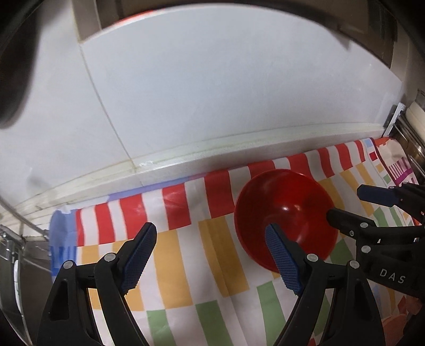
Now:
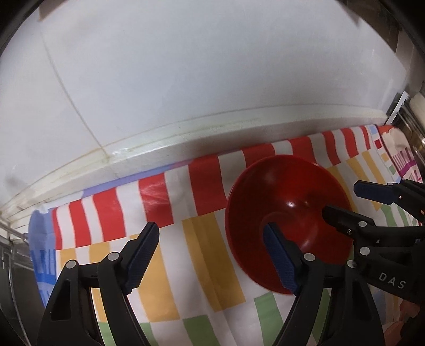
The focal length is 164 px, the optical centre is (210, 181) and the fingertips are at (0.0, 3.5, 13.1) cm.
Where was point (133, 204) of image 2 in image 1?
[156, 208]
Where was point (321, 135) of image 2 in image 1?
[316, 152]
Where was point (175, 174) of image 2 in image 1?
[193, 185]
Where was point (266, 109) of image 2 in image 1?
[268, 131]
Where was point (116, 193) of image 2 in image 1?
[142, 198]
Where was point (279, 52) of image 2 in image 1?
[278, 84]
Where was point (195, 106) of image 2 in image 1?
[211, 129]
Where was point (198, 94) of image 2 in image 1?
[213, 120]
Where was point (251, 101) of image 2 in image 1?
[256, 125]
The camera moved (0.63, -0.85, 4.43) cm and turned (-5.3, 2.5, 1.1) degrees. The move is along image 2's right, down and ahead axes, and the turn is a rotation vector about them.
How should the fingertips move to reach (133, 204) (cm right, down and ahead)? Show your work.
In image 1: (156, 208)
Lens distortion: too large to triangulate
Depth by eye ≈ 18.3 cm
Right of the camera ≈ -9.4 cm
Down from the camera ≈ 2.9 cm
From the fingertips = (right, down, depth) − fingertips = (-9.4, 2.9, 18.3) − (0.0, 3.5, 13.1) = (-9.4, -0.6, 5.2) cm
Between the fingers? no
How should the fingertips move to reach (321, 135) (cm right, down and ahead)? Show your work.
In image 1: (316, 152)
Lens distortion: too large to triangulate
Depth by eye ≈ 21.0 cm
Right of the camera ≈ 17.8 cm
Down from the camera ≈ -7.3 cm
From the fingertips = (right, down, depth) − fingertips = (17.8, -7.3, 21.0) − (0.0, 3.5, 13.1) = (17.8, -10.8, 7.9) cm
Between the fingers? no
